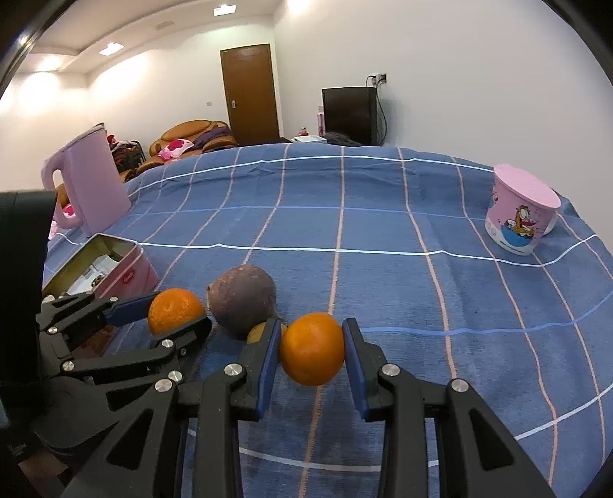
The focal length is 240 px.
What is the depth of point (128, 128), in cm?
268.6
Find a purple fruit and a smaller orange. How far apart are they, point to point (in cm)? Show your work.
Purple fruit: at (242, 299), depth ≈ 14.1 cm
Smaller orange: at (311, 348), depth ≈ 10.0 cm
Gap across the image ≈ 4.5 cm
Depth gap = 14.1 − 10.0 = 4.1 cm
Distance = √(gap across the image² + depth gap²) = √(4.5² + 4.1²) = 6.1 cm
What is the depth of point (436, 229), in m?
0.245
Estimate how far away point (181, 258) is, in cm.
24.0
